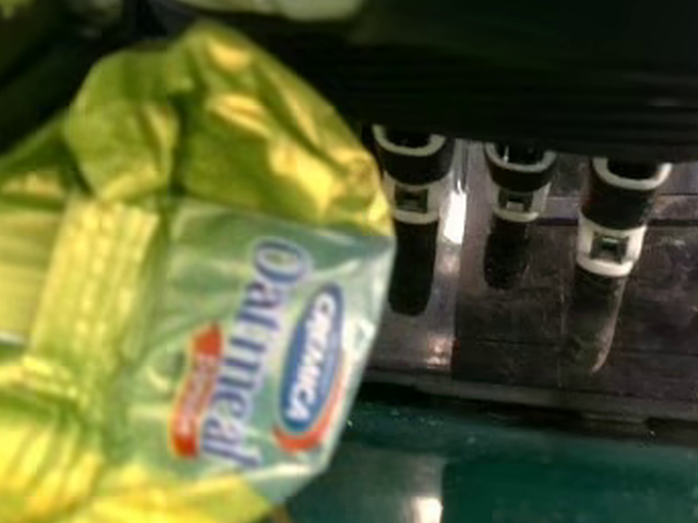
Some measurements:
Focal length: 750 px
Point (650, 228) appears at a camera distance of 18.8 cm.
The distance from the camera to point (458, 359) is 21.3 cm.
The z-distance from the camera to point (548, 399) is 19.9 cm.
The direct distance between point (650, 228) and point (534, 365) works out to 4.9 cm.
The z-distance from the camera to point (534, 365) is 20.0 cm.
